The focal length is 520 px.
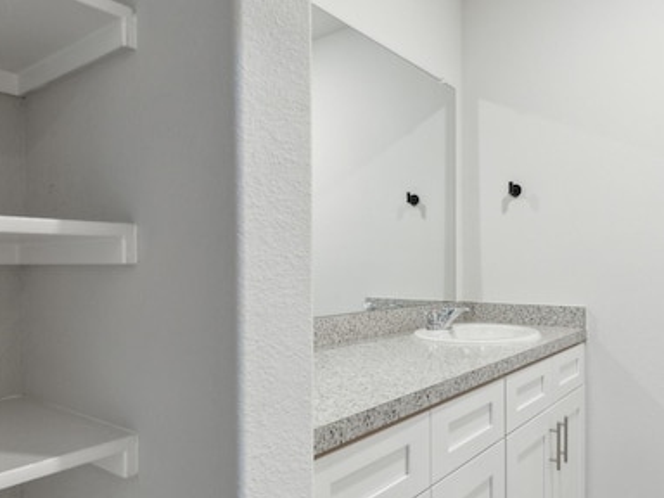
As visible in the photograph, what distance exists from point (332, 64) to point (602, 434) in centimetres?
173

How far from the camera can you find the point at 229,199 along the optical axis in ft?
2.15

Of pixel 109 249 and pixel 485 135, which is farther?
pixel 485 135

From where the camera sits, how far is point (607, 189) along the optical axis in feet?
6.30

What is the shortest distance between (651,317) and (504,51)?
4.23ft

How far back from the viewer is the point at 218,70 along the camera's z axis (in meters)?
0.67

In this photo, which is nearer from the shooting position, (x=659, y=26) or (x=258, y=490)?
(x=258, y=490)

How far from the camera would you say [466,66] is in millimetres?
2385

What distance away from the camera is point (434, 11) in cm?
223

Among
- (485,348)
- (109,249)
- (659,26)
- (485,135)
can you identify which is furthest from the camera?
(485,135)

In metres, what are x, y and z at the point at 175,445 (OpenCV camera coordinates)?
(-0.20, 0.26, 0.72)

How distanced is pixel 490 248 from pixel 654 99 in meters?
0.86

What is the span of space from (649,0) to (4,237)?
7.11 feet

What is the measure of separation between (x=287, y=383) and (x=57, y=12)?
580 mm

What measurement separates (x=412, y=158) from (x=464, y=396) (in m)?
1.25

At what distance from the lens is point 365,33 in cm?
190

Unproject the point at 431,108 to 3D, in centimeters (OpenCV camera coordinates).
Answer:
(45, -62, 228)

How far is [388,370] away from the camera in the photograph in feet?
4.24

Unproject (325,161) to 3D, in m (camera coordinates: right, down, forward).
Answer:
(-0.01, -0.30, 1.84)

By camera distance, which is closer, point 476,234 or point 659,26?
point 659,26

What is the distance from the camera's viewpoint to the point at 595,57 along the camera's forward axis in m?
1.98

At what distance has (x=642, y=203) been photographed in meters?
1.84

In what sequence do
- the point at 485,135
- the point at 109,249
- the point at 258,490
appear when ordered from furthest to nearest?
the point at 485,135 > the point at 109,249 > the point at 258,490
